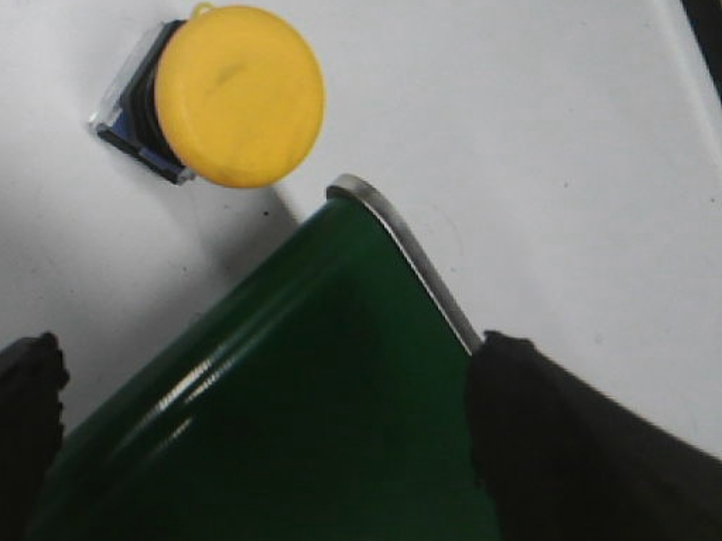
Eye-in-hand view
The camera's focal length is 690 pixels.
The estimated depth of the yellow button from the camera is 146 millimeters.
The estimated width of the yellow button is 37 millimeters.
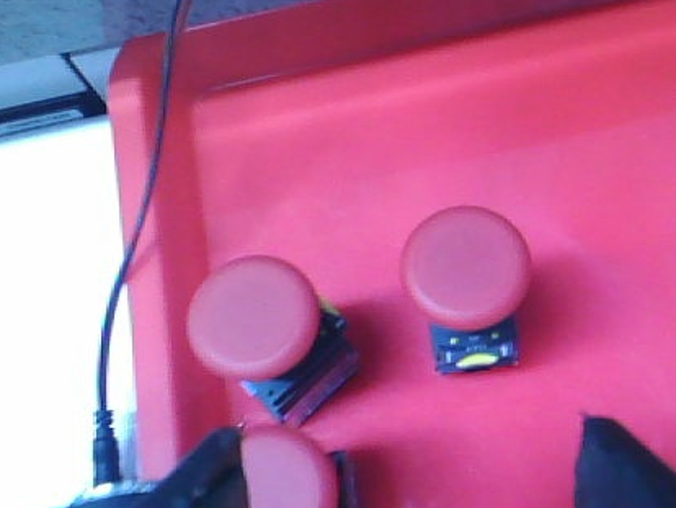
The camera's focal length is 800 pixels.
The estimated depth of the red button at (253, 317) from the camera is 231 millimeters.
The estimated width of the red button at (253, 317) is 38 millimeters.
